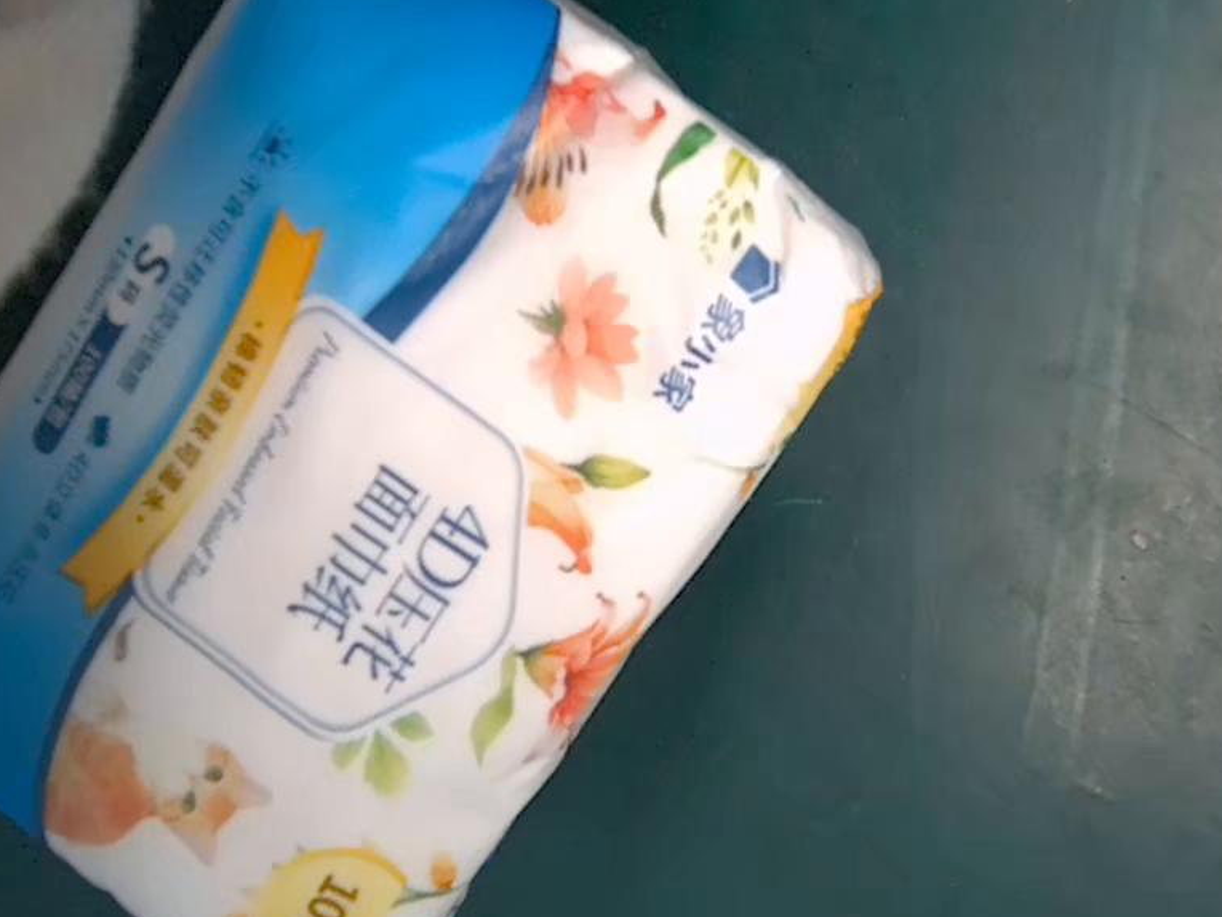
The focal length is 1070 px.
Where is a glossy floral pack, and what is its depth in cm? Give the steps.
Location: (443, 328)
Edge pixels: (68, 858), (624, 44)
Span in the image = √((624 - 68)² + (858 - 44)²) = 986 px
Real span ≈ 11.6 cm
Distance = focal length × real span / span in the image = 1070 × 11.6 / 986 = 12.6 cm
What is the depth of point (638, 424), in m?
0.13
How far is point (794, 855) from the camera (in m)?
0.21
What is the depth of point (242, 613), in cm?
12.8
